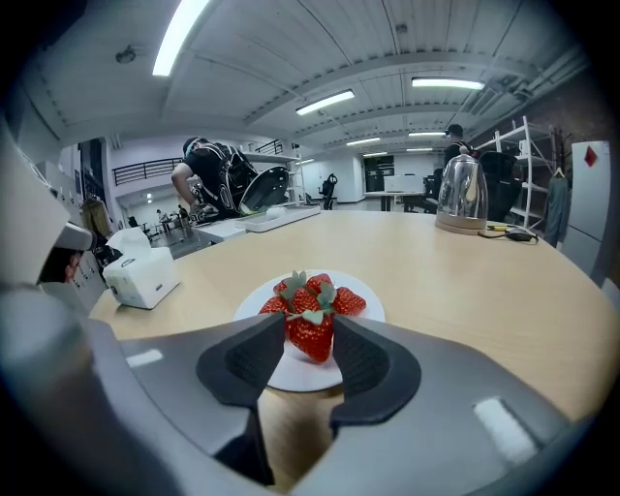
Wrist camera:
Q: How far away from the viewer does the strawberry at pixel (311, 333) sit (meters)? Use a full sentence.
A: The estimated depth of the strawberry at pixel (311, 333) from the camera is 0.10 m.
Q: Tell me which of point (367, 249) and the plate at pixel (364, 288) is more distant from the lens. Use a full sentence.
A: Of point (367, 249) and the plate at pixel (364, 288), the more remote from the camera is point (367, 249).
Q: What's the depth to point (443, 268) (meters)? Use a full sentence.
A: Point (443, 268) appears at a camera distance of 0.18 m.
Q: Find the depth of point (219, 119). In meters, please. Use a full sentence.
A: Point (219, 119) lies at roughly 2.40 m from the camera.
